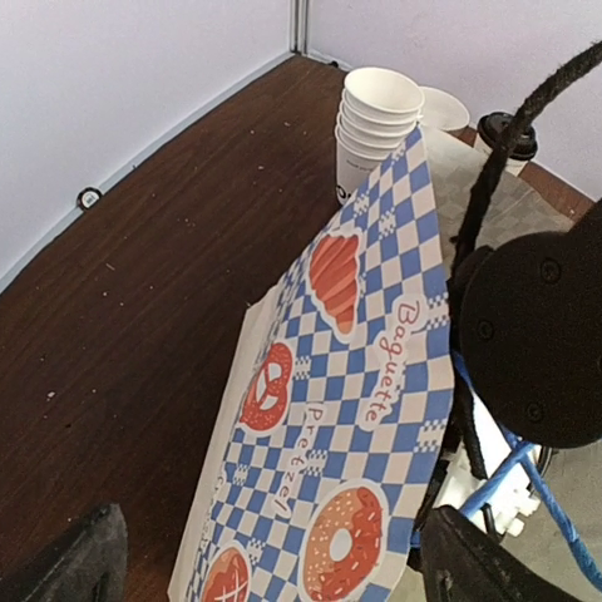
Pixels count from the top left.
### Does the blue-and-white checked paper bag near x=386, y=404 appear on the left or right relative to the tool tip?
right

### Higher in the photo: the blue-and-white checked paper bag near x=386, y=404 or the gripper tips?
the blue-and-white checked paper bag near x=386, y=404

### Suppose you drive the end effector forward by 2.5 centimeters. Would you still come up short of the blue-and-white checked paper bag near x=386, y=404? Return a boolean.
true

